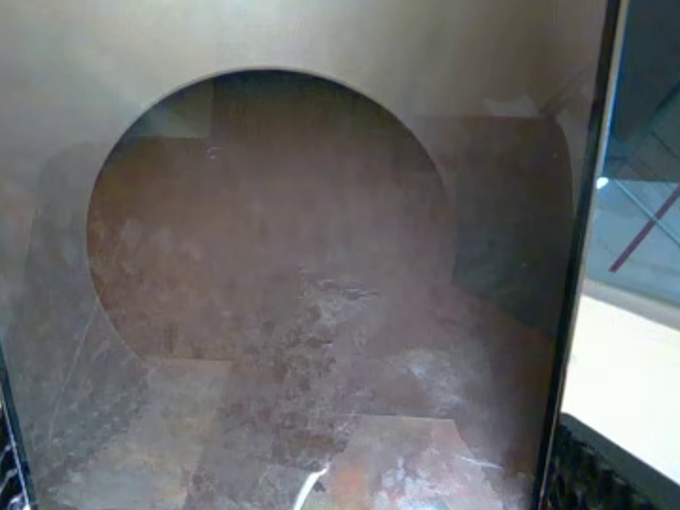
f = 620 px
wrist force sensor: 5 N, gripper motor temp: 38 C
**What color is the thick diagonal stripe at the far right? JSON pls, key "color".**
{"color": "red"}

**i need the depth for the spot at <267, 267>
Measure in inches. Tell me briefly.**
About 3.2 in from the camera.

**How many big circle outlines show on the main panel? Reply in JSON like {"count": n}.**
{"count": 1}

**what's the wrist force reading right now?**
5 N

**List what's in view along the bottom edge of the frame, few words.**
black ridged parts in the corners, blotchy panel surface, white curved streak

